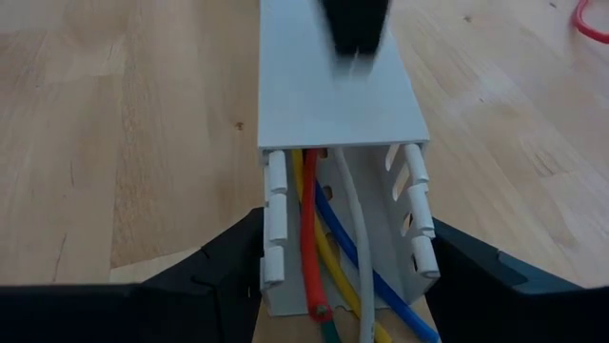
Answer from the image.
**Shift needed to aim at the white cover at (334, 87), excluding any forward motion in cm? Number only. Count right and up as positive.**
-0.2, 4.6

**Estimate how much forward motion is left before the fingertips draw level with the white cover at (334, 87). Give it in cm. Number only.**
0.6

